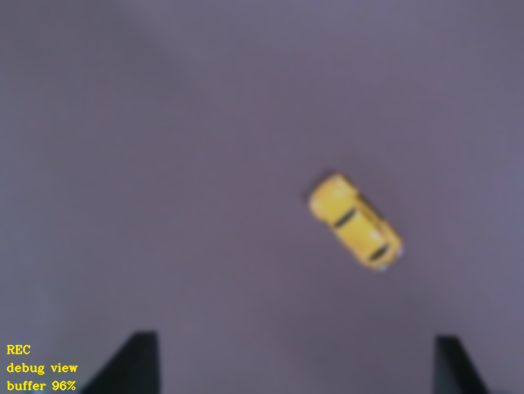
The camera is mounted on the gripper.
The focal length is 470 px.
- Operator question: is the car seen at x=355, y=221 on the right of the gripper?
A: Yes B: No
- A
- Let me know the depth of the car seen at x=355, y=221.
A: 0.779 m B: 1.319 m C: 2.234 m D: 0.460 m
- D
